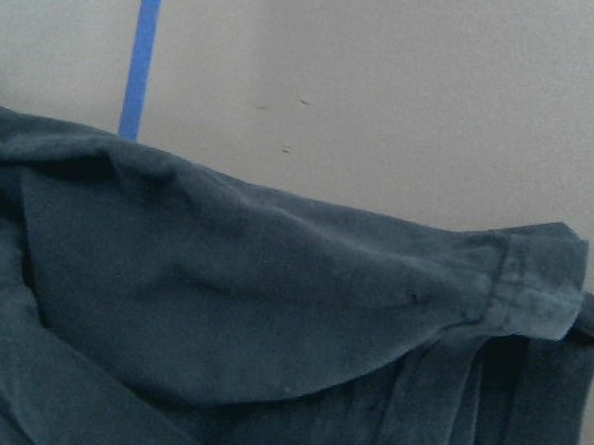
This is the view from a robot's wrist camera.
Give the depth of the spot at pixel (x=575, y=129) relative to the camera. Reply in plain English. Answer: 0.203 m.
Depth reading at the spot at pixel (x=402, y=166)? Reply in plain English. Answer: I'd estimate 0.218 m.
Work out how far the spot at pixel (x=524, y=149) is from the camera's viewpoint. Reply in plain English. Answer: It's roughly 0.207 m from the lens.
how far apart the spot at pixel (x=575, y=129) and the spot at pixel (x=269, y=240)
Reply in plain English. Answer: Approximately 0.115 m.
Quick check: how far is the spot at pixel (x=402, y=166) from the spot at pixel (x=468, y=338)? Reply in plain English. Answer: 0.067 m or so.
Need the farther of the spot at pixel (x=397, y=315) and the spot at pixel (x=136, y=28) from the camera. Reply in plain English. Answer: The spot at pixel (x=136, y=28) sits farther back.
Is it more than 0.3 m from the camera to the spot at pixel (x=468, y=338)? True or false? Answer: false
So is the spot at pixel (x=269, y=240) further from the camera than 0.11 m, would you say? True or false? Answer: true
